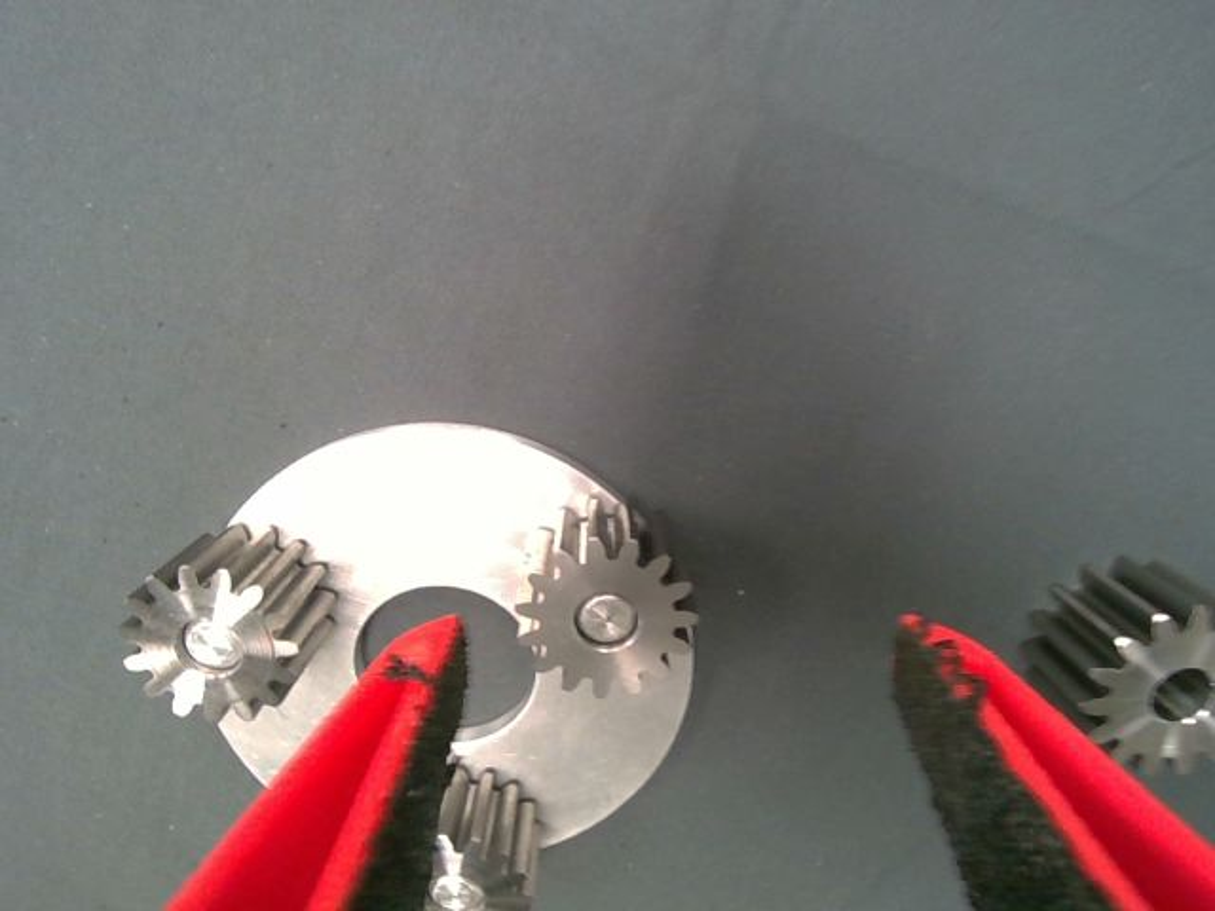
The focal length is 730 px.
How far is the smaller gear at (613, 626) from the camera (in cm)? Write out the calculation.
Real span ≈ 4.0 cm
Edge pixels: (547, 550), (656, 675)
Apparent span = √((656 − 547)² + (675 − 550)²) = 166 px
Depth = focal length × real span / apparent span = 730 × 4.0 / 166 = 17.6 cm
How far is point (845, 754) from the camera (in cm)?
22.9
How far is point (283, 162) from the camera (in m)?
0.180
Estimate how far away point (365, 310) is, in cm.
18.9
